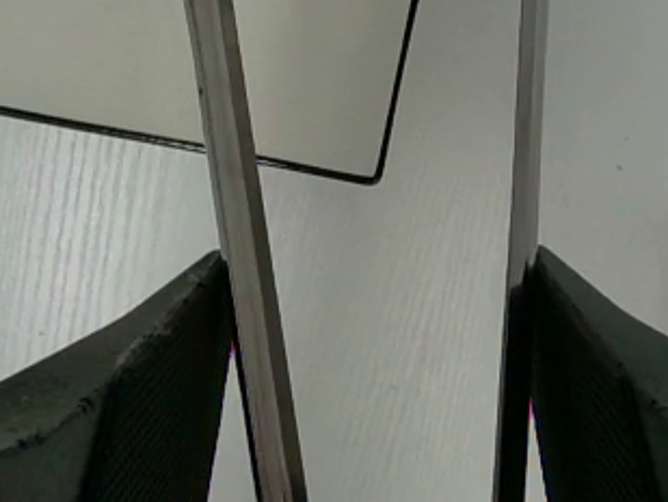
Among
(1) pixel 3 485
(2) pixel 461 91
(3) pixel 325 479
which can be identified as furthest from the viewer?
(3) pixel 325 479

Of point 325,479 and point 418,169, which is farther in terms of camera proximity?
point 325,479

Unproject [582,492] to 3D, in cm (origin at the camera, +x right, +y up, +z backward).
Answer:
(3.1, -3.0, -10.6)

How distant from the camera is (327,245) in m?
0.342

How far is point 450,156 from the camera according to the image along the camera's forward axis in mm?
337

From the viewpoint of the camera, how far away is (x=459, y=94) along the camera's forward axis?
33.0cm

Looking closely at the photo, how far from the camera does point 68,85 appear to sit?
0.310m

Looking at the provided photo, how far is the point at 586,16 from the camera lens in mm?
327

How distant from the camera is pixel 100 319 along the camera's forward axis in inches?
13.39

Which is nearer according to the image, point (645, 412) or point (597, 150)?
point (645, 412)

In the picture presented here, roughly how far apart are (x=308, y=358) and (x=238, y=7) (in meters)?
0.143

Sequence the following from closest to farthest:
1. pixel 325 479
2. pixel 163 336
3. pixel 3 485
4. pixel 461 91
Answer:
1. pixel 3 485
2. pixel 163 336
3. pixel 461 91
4. pixel 325 479

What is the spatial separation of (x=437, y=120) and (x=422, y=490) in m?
0.161

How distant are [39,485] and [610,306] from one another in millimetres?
75

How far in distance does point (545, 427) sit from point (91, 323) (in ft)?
0.806

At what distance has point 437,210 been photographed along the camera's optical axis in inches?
13.48

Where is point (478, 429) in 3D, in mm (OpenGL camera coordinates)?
(63, -76, -371)

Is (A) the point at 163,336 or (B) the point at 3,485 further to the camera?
(A) the point at 163,336

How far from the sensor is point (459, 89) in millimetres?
330

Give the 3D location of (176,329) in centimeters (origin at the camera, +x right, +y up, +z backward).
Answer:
(-2.0, -1.0, -11.0)

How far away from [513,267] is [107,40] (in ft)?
0.600

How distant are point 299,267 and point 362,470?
9.4 centimetres

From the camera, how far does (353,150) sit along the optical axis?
0.329 meters
